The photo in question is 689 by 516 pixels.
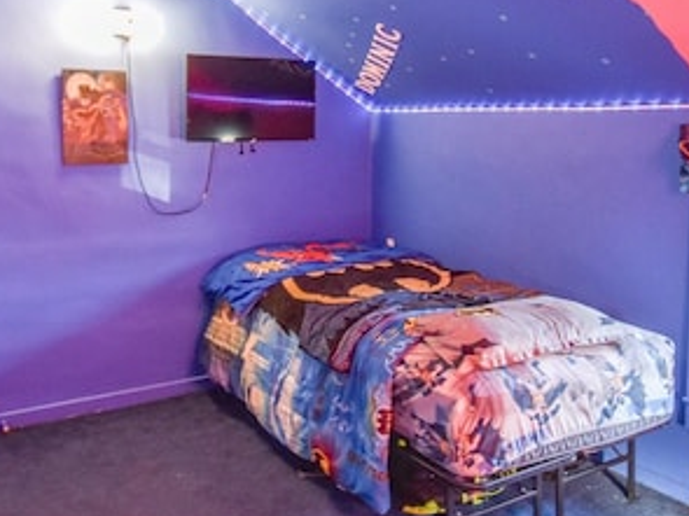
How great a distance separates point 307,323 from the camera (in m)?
3.35

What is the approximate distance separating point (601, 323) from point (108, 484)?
212cm

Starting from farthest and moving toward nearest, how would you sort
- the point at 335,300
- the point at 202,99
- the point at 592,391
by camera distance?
the point at 202,99 → the point at 335,300 → the point at 592,391

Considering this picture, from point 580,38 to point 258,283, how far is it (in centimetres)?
191

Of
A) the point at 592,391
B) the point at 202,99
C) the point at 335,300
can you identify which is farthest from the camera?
the point at 202,99

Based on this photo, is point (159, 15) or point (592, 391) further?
point (159, 15)

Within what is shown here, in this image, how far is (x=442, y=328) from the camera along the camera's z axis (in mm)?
2928

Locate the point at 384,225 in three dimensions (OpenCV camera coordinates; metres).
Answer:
(0.24, -0.21, 4.84)

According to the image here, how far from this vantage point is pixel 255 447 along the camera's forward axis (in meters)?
3.75

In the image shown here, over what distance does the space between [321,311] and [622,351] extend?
1199mm

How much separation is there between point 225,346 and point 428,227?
1327 mm

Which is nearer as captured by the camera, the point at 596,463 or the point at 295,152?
the point at 596,463

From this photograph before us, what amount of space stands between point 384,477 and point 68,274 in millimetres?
2019

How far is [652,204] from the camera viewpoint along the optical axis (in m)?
3.24

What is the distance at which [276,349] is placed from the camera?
3.56m

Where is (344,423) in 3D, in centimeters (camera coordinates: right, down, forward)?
(0, 62, 304)

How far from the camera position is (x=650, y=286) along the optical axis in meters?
3.30

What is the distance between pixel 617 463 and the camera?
3.24 metres

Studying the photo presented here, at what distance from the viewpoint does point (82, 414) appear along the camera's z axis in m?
4.10

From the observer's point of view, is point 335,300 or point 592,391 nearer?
point 592,391

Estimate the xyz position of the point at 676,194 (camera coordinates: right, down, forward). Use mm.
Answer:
(1330, -259, 3142)

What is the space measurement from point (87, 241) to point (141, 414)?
93 cm

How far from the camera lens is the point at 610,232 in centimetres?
343
